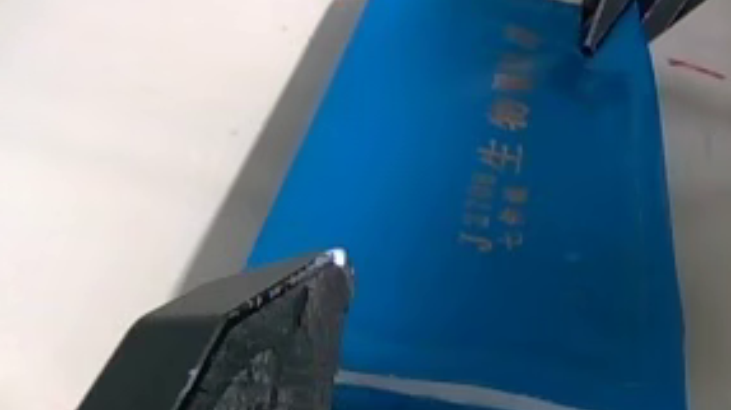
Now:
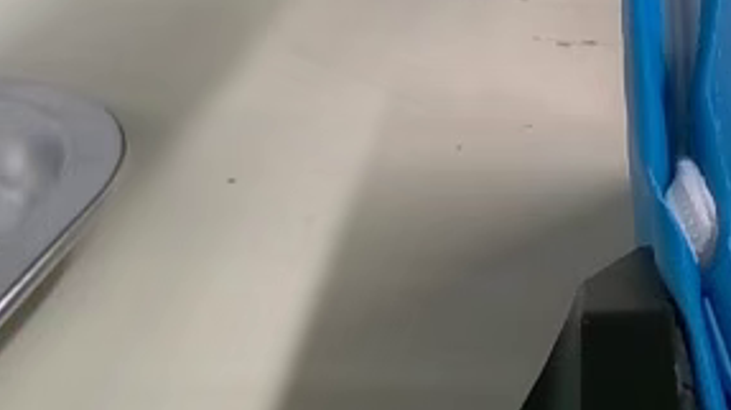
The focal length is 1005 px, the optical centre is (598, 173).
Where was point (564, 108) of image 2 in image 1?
out of view
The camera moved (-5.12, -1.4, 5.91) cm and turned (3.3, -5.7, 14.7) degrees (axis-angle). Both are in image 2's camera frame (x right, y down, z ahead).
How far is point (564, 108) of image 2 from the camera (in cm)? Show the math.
Same point in image 1: out of view, so can't triangulate
Depth ≈ 27.4 cm
